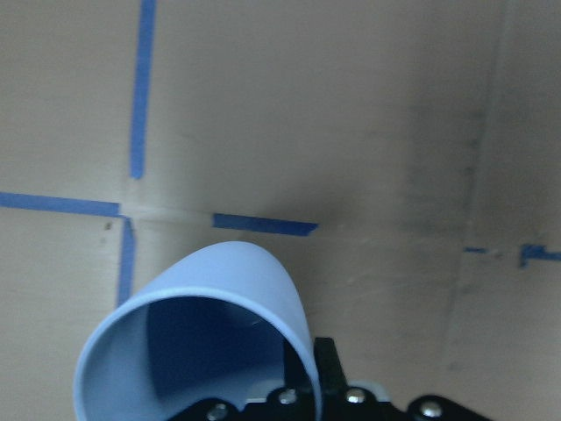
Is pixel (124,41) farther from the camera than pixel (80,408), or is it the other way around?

pixel (124,41)

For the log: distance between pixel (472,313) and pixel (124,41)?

30.8 centimeters

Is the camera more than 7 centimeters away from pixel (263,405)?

yes

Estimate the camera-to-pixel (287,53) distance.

27.0 centimeters

